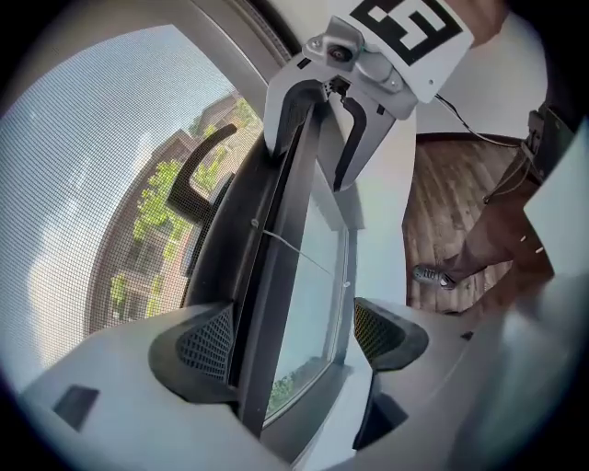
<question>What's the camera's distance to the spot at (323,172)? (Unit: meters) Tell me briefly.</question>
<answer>Relative to the camera, the spot at (323,172) sits at a depth of 0.51 meters.</answer>
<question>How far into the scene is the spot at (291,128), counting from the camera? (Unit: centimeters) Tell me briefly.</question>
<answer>Along the camera's viewing axis, the spot at (291,128) is 11 centimeters out.</answer>
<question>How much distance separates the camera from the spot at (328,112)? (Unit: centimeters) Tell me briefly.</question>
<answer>The spot at (328,112) sits 32 centimeters from the camera.</answer>
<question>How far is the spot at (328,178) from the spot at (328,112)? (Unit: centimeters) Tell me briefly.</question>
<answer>The distance from the spot at (328,178) to the spot at (328,112) is 25 centimeters.</answer>
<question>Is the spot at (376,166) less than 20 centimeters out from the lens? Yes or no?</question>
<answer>no</answer>
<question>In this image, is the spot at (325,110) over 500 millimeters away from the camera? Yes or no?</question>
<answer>no</answer>
